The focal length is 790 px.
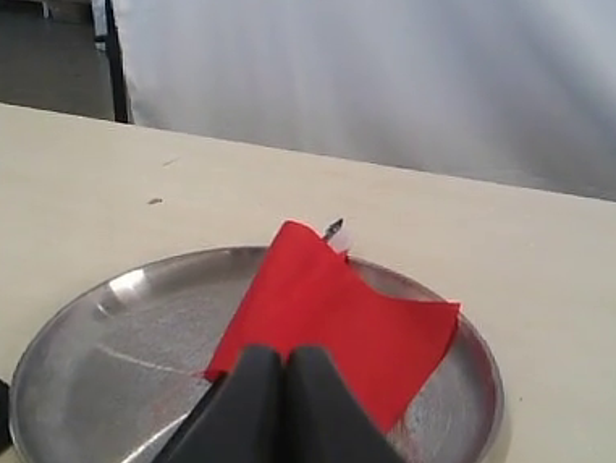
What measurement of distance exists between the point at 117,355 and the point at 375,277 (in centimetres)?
18.0

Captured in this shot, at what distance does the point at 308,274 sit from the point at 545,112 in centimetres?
73.8

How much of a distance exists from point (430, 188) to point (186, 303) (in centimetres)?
28.5

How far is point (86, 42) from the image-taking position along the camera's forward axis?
13.805 feet

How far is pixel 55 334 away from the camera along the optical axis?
0.469 metres

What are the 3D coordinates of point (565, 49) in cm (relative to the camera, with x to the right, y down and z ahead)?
(34.7, -24.7, 110.1)

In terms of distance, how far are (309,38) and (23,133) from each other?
538 millimetres

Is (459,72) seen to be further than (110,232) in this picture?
Yes

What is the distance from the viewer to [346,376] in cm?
46.2

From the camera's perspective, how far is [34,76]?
3.666 meters

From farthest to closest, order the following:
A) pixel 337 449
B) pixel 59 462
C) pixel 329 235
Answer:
pixel 329 235
pixel 59 462
pixel 337 449

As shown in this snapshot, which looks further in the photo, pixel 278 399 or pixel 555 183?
pixel 555 183

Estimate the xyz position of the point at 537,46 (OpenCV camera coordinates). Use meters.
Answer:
(0.315, -0.255, 1.113)

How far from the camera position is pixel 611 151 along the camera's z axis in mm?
1133

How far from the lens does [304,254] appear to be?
531 millimetres

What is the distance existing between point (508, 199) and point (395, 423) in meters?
0.322

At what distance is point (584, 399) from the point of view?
467mm

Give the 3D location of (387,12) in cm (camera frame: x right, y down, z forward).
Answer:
(11.6, -32.1, 116.7)

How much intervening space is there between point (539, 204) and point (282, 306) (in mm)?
306

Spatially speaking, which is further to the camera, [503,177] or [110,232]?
[503,177]

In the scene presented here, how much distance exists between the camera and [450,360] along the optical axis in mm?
482

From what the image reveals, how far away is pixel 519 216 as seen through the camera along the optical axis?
2.208 ft

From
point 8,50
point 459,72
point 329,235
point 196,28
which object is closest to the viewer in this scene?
point 329,235
